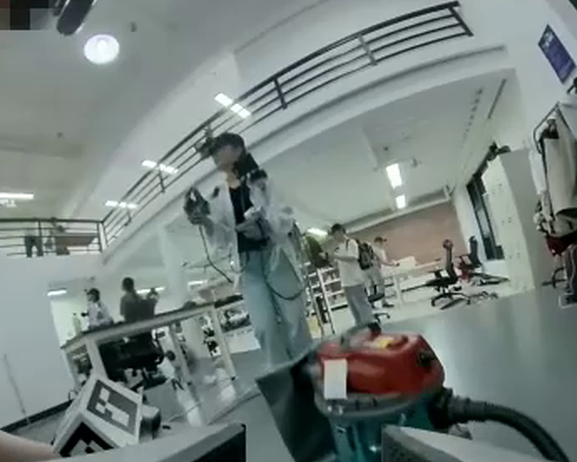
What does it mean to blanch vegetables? Boil briefly, then cool in ice water.
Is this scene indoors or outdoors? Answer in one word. Indoors
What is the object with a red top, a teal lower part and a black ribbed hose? It looks like a canister vacuum cleaner.
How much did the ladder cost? Can't tell from the photo.
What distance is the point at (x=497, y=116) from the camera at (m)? Approximately 3.1m.
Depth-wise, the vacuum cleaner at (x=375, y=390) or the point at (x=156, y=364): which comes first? The vacuum cleaner at (x=375, y=390) is the nearer one.
